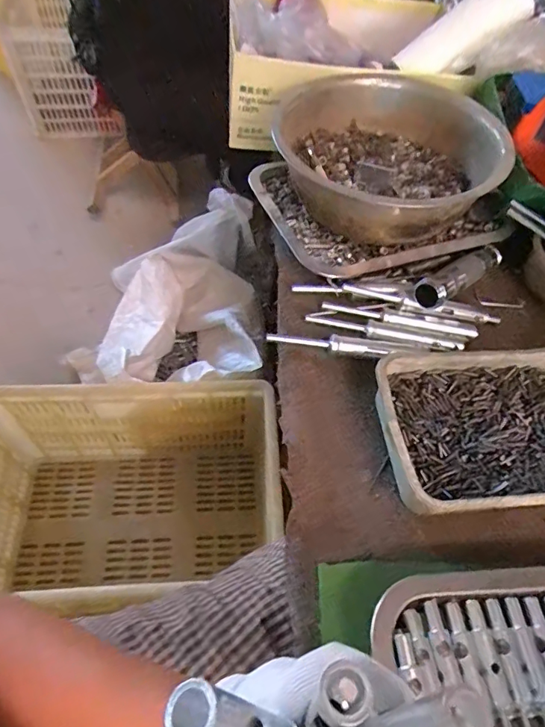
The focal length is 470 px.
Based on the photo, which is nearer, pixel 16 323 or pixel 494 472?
pixel 494 472

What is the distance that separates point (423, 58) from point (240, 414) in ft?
1.919

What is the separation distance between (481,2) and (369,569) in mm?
577

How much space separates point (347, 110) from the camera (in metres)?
0.502

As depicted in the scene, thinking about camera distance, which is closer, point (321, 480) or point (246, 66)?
point (321, 480)

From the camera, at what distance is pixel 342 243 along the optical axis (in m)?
0.467

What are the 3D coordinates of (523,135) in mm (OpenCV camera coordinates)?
(272, -247, 506)

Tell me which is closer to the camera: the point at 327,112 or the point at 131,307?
the point at 327,112

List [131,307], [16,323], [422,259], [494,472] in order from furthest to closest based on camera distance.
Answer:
[16,323]
[131,307]
[422,259]
[494,472]

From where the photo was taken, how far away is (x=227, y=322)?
863 millimetres

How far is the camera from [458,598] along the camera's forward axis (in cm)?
28.2

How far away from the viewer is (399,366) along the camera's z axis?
375 millimetres

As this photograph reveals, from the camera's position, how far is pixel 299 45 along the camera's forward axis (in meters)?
0.533

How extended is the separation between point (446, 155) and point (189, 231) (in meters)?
0.550

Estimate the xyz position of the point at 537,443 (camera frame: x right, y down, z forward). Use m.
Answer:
(0.202, 0.061, 0.357)

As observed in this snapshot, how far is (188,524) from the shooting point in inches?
34.33

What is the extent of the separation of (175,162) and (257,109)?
739 millimetres

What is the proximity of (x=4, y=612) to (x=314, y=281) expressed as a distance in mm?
345

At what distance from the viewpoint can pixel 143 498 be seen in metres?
0.890

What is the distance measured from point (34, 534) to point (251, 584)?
1.930ft

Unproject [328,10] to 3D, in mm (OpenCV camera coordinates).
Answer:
(66, -416, 549)

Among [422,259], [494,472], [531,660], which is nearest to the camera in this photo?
[531,660]

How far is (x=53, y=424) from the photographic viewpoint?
2.644 feet
